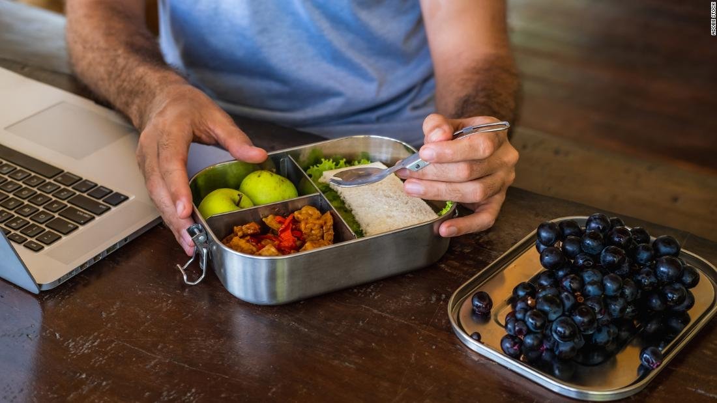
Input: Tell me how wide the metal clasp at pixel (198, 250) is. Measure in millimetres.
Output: 23
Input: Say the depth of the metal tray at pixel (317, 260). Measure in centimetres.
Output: 75.0
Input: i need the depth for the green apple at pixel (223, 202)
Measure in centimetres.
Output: 80.3
